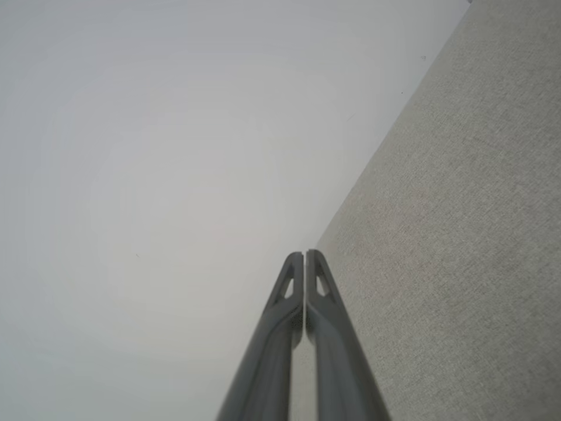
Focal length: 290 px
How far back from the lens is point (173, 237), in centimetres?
63.2cm
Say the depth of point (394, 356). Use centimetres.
21.0cm
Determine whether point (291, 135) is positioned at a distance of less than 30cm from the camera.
nope
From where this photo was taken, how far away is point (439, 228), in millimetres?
211mm
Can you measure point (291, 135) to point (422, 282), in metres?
0.428m
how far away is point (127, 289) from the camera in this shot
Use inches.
27.9in
